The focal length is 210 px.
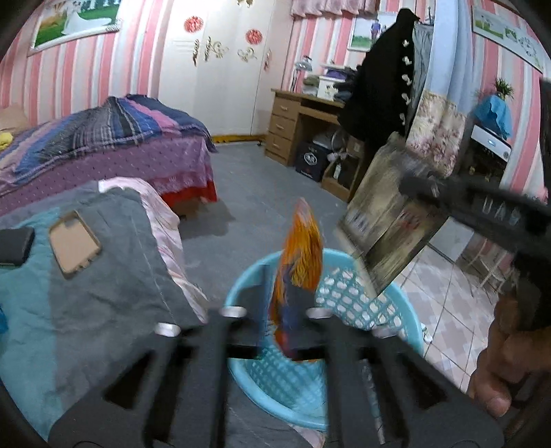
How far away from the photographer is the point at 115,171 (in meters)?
0.670

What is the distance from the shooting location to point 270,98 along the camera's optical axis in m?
2.434

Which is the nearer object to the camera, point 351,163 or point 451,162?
point 451,162

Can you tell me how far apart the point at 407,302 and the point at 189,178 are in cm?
94.8

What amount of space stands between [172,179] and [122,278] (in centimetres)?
76.9

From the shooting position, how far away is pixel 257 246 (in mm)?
1039

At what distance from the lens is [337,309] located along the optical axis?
344mm

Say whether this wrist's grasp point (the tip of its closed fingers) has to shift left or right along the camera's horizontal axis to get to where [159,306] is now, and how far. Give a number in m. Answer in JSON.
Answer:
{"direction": "left", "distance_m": 0.120}

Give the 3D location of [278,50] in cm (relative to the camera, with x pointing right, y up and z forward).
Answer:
(4.5, 214.4, 208.1)

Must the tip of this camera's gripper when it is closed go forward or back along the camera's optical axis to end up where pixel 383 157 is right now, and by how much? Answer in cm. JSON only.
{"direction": "forward", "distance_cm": 4.1}

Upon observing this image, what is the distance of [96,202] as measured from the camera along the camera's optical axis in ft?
0.939

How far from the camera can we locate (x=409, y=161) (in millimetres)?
145

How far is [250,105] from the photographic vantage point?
2.332 meters

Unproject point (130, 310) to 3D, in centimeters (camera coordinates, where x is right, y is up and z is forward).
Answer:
(-15.4, -9.6, 17.2)

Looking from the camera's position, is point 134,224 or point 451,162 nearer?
point 134,224

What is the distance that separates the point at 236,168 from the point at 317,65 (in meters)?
1.596

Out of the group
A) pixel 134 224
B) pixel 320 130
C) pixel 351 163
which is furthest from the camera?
pixel 320 130

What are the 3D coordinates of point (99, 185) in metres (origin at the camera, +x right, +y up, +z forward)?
(-0.369, 0.072, 0.330)

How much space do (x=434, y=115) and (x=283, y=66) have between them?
2.234 metres

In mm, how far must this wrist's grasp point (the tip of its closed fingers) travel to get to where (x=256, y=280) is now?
133

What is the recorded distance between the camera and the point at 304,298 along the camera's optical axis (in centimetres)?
9.8

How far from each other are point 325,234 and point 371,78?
1.023m

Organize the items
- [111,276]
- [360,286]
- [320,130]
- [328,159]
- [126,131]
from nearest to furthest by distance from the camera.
[111,276], [360,286], [126,131], [328,159], [320,130]

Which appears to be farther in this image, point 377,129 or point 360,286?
point 377,129

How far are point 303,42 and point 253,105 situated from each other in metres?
1.103

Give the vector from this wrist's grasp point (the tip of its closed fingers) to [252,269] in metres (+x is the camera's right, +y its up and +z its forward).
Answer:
(-0.027, -0.026, 0.124)

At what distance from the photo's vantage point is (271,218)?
126.7 cm
